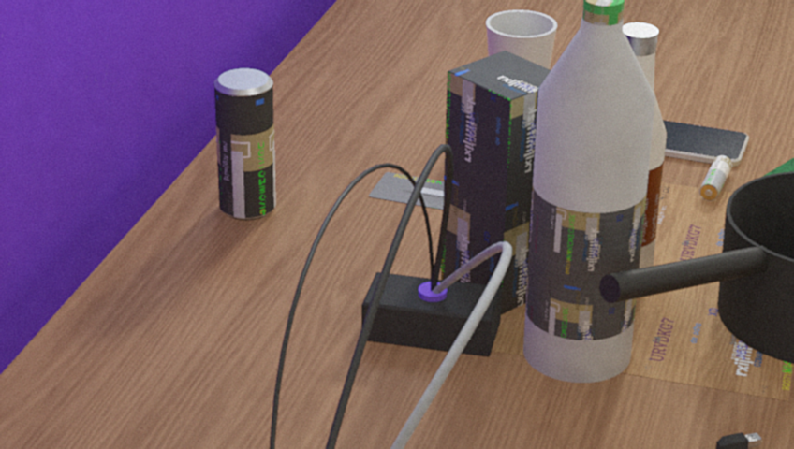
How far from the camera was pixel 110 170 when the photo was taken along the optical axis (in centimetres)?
166.2

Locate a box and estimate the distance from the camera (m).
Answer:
(492, 167), 1.416 m

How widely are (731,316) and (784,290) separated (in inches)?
2.81

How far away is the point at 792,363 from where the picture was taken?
1.41 m

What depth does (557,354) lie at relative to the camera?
137.8 cm

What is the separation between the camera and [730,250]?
1.43m

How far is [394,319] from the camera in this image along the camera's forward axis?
55.72 inches

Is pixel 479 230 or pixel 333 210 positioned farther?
pixel 479 230

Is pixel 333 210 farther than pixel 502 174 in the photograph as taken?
No

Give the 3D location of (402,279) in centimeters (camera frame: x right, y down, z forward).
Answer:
(0.4, 4.6, 144.9)

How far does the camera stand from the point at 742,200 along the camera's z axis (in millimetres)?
1486

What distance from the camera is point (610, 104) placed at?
1.27 m

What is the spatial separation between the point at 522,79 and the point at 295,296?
44.7cm

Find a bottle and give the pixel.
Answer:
[587, 200]

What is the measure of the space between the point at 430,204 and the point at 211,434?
0.41 meters

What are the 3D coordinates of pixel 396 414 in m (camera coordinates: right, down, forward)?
(0.000, 0.148, 1.344)

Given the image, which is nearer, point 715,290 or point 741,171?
point 715,290

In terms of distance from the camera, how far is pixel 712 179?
1.66m

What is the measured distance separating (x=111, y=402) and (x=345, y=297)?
0.787 ft
